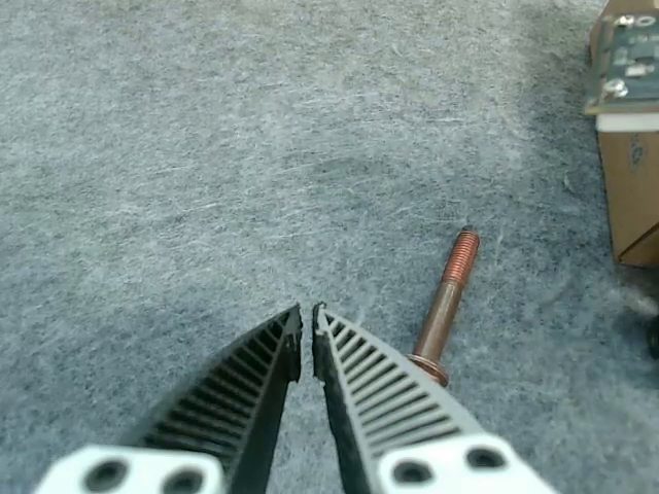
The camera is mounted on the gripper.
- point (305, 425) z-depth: 0.163 meters
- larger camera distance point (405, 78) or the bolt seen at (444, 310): point (405, 78)
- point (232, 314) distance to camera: 0.183 meters
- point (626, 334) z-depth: 0.181 meters
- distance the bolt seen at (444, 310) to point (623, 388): 0.071 meters
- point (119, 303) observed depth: 0.184 meters
